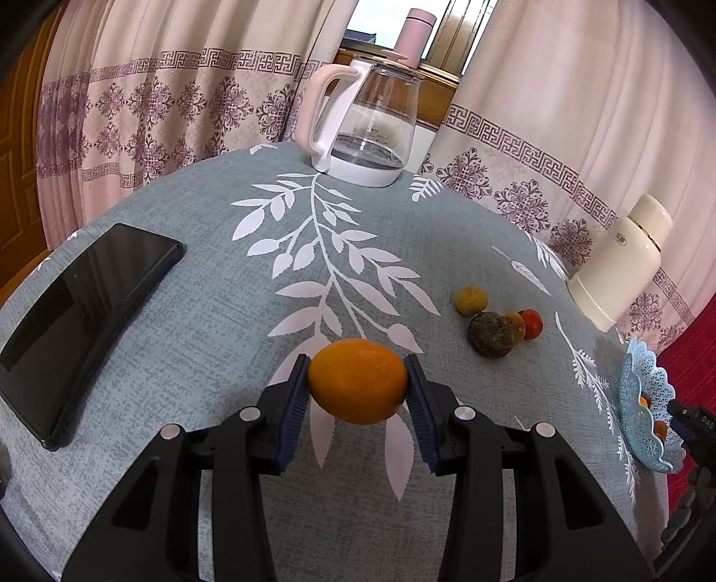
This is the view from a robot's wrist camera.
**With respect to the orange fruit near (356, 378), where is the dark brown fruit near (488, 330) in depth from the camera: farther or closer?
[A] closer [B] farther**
B

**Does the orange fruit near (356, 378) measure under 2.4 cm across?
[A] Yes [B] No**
B

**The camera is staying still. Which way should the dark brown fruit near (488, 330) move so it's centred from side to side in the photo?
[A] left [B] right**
A

